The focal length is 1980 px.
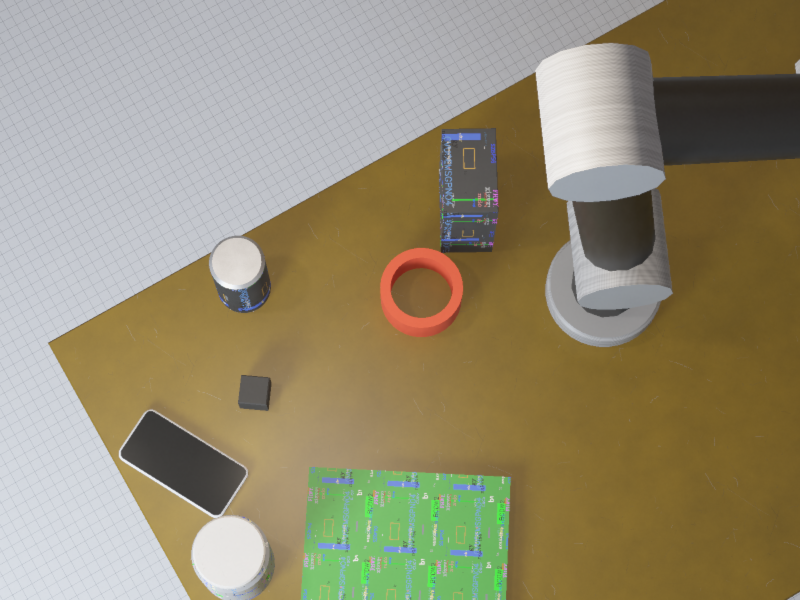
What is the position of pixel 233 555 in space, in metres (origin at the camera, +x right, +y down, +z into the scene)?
(-0.189, 0.289, 2.248)

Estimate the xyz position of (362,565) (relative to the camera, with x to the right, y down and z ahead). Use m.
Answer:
(-0.045, 0.315, 2.357)

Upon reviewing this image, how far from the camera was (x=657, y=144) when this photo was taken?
1810mm

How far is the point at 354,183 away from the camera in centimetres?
249.0

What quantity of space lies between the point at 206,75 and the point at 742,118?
1526 millimetres

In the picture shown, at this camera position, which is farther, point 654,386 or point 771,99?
point 654,386

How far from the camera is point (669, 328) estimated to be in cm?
244.3

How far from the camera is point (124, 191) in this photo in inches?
125.73

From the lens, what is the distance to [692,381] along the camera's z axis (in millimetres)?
2427

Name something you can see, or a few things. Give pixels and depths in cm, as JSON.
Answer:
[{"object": "box", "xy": [468, 190], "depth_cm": 231.0}]

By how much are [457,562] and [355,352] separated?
287 mm

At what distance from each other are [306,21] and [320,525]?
1.158 meters

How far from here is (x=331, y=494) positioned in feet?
7.802

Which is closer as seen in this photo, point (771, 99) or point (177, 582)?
point (771, 99)

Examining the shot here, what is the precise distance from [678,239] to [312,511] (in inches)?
22.33

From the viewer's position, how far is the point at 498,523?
7.774 ft

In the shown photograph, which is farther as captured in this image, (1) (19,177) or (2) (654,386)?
(1) (19,177)

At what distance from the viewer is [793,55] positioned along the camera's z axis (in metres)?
2.534
